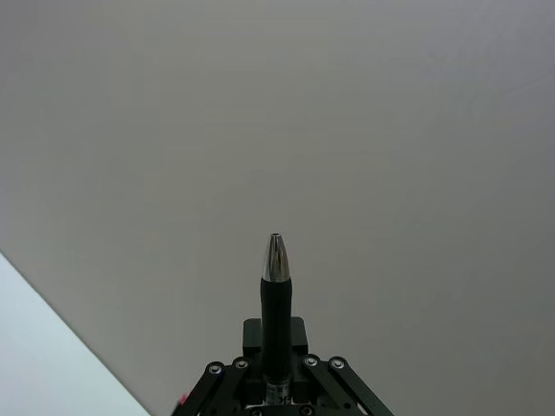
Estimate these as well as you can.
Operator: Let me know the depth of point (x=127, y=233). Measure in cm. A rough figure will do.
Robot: 42 cm or so.
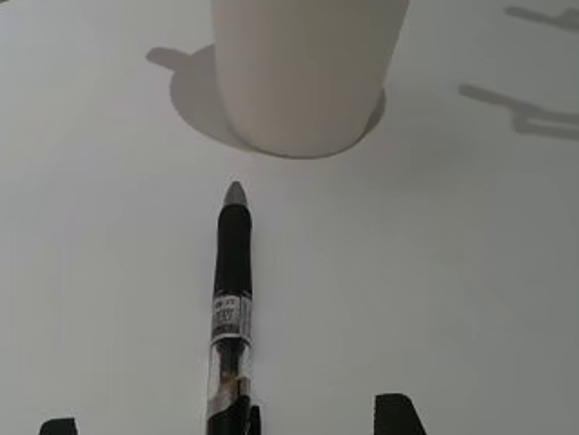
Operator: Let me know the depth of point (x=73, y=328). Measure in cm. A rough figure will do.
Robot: 22 cm or so.
